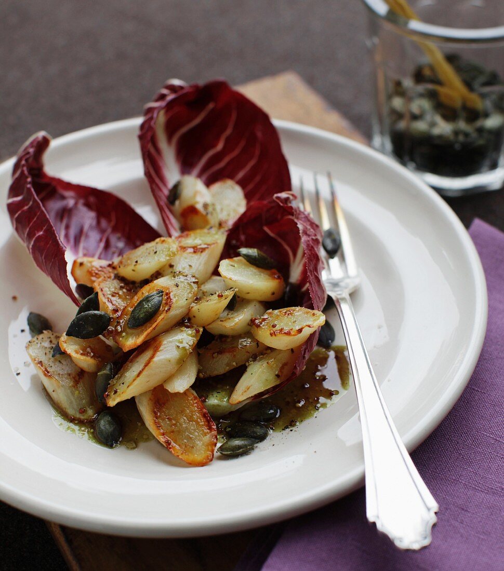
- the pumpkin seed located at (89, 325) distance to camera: 16.1 inches
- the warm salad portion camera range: 16.8 inches
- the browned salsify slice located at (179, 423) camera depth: 15.6 inches
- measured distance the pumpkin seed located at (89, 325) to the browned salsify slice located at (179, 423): 2.2 inches
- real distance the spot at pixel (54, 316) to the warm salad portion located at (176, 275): 2.7 inches
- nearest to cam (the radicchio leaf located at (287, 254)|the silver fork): the silver fork
